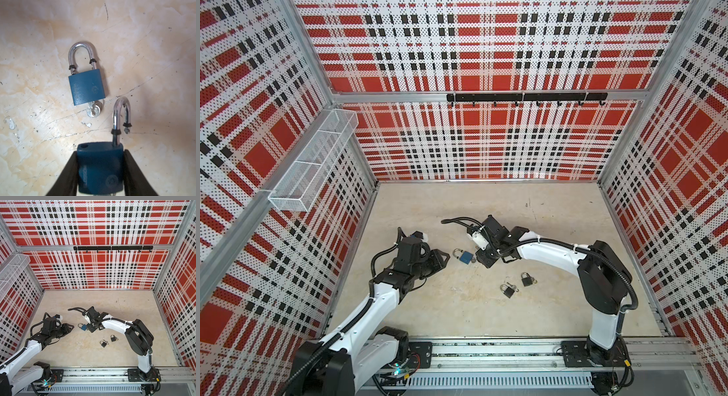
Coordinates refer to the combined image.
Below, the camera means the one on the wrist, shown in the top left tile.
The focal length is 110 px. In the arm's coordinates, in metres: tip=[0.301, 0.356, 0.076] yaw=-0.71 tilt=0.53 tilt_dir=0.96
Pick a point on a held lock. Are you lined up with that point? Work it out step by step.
Held lock: at (99, 169)
Where the gripper would land: (98, 158)
Gap right in the image: about 0.002 m
Gap up in the image: about -0.002 m
Image right, in the arm's axes = (cos(yaw), sin(yaw)) = (cos(-0.71), sin(-0.71)) = (0.758, -0.652)
Image up, in the arm's axes = (-sin(yaw), cos(yaw)) = (0.652, 0.758)
Move = gap right * image right + gap up * image up = 0.002 * (0.758, -0.652) + (-0.002) * (0.652, 0.758) = (0.000, -0.003) m
New position = tip + move = (0.301, 0.356) + (0.000, -0.003) = (0.301, 0.353) m
Length of the move = sqrt(0.000^2 + (-0.003)^2) = 0.003 m
Lined up (within 0.02 m)? 0.003 < 0.02, so yes
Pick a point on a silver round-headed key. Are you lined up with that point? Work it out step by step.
Silver round-headed key: at (93, 110)
Where the gripper would land: (98, 158)
Gap right in the image: about -0.008 m
Gap up in the image: about 0.035 m
Image right, in the arm's axes = (cos(yaw), sin(yaw)) = (cos(-0.71), sin(-0.71)) = (0.758, -0.652)
Image up, in the arm's axes = (-sin(yaw), cos(yaw)) = (0.652, 0.758)
Move = gap right * image right + gap up * image up = -0.008 * (0.758, -0.652) + 0.035 * (0.652, 0.758) = (0.017, 0.032) m
New position = tip + move = (0.301, 0.356) + (0.017, 0.032) = (0.318, 0.388) m
Length of the move = sqrt(0.017^2 + 0.032^2) = 0.036 m
Lined up (within 0.02 m)? 0.036 >= 0.02, so no
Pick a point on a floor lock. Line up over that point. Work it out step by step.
Floor lock: at (87, 88)
Where the gripper would land: (98, 158)
Gap right in the image: about -0.017 m
Gap up in the image: about 0.062 m
Image right, in the arm's axes = (cos(yaw), sin(yaw)) = (cos(-0.71), sin(-0.71)) = (0.758, -0.652)
Image up, in the arm's axes = (-sin(yaw), cos(yaw)) = (0.652, 0.758)
Move = gap right * image right + gap up * image up = -0.017 * (0.758, -0.652) + 0.062 * (0.652, 0.758) = (0.028, 0.058) m
New position = tip + move = (0.301, 0.356) + (0.028, 0.058) = (0.329, 0.414) m
Length of the move = sqrt(0.028^2 + 0.058^2) = 0.064 m
Lined up to begin with (within 0.02 m)? 0.064 >= 0.02, so no
